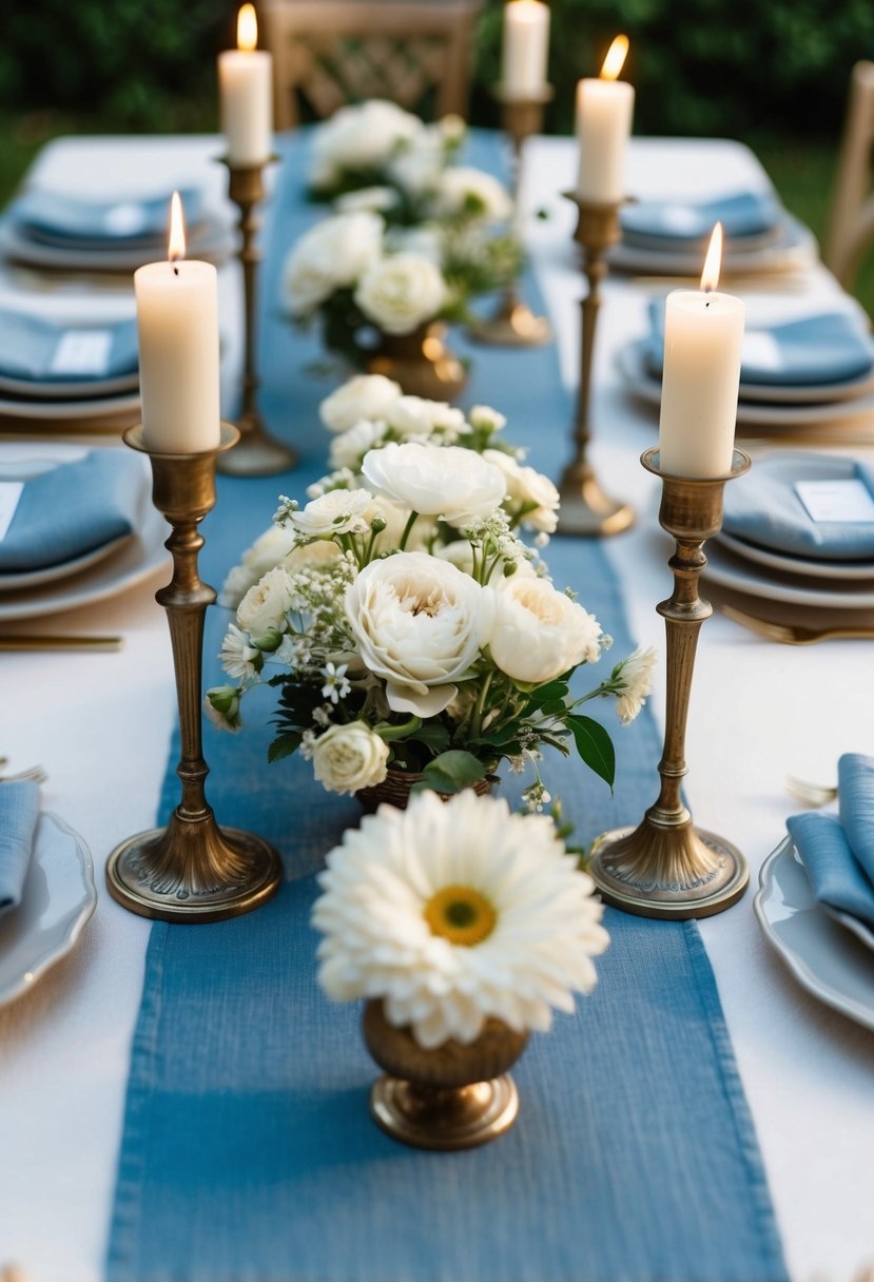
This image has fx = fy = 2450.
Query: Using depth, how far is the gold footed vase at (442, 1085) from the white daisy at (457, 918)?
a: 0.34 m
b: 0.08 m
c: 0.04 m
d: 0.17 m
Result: b
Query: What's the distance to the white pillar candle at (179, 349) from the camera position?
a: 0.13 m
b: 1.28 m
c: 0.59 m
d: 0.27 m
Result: b
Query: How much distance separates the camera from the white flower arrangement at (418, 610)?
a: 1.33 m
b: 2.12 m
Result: a
